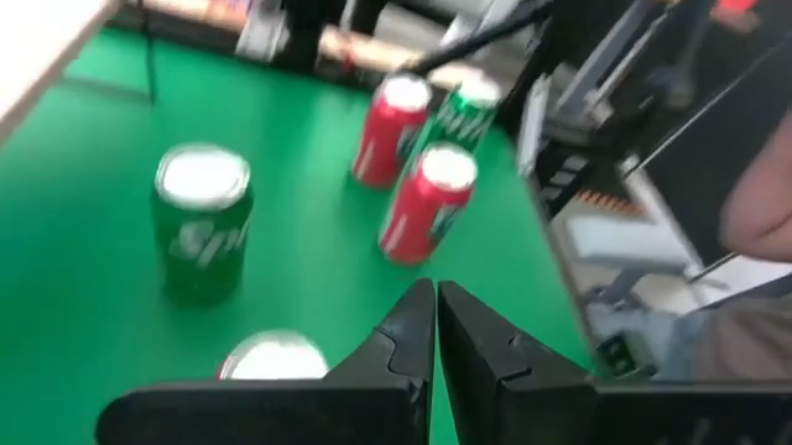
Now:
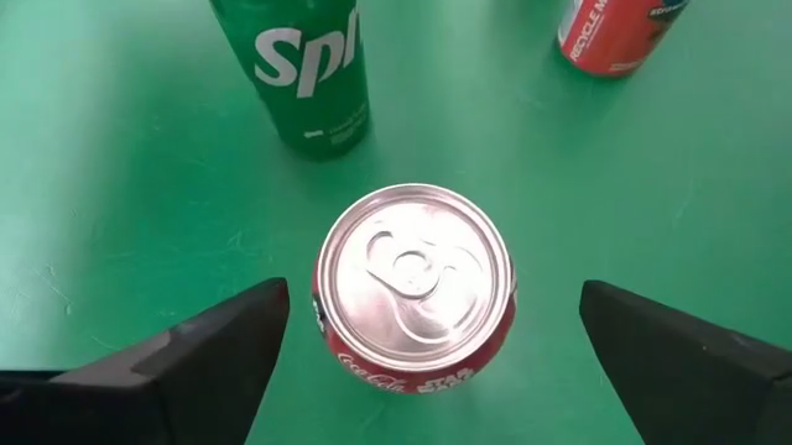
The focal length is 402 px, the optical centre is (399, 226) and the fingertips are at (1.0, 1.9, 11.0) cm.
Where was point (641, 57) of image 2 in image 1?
[428, 252]
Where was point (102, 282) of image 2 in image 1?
out of view
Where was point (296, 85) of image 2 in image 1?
[197, 258]
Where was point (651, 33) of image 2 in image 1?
[431, 241]
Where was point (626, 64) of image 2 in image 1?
[419, 256]
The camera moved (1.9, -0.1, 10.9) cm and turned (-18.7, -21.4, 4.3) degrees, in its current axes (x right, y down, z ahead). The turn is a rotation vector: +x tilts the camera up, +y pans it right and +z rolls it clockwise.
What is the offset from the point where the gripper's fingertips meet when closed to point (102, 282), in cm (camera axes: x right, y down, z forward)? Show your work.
Match in image 1: out of view, so can't triangulate
Depth by eye ≈ 23.9 cm
Right of the camera ≈ -17.9 cm
Down from the camera ≈ 3.4 cm
Offset = (right, down, depth) − fingertips = (-17.9, 3.4, 23.9) − (1.0, 1.9, 11.0) = (-18.9, 1.5, 12.9) cm
Is that point where the fingertips would close? no
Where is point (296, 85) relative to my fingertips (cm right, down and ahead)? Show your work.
Match in image 1: (197, 258)
Lens distortion: small
Without the rotation = (197, 258) rotated by (18.7, 21.4, -4.3) degrees = (358, 136)
Shift in x = 358 − 296 = 62 px
Pixels from centre = 358 − 399 = -41 px
Depth = (focal length × move right − pixels from centre × move ahead) / shift = (402 × 1.9 − (-41) × 10.9) / 62 = (763.8 − (-446.9)) / 62 = 1210.7 / 62 = 19.5 cm
Right of the camera = (x − centre x) × depth / focal length = (296 − 399) × 19.5 / 402 = -5.0 cm
Down from the camera = (y − centre y) × depth / focal length = (85 − 226) × 19.5 / 402 = -6.8 cm
Offset = (right, down, depth) − fingertips = (-5.0, -6.8, 19.5) − (1.0, 1.9, 11.0) = (-6.0, -8.7, 8.5) cm
Is that point where the fingertips would close? no
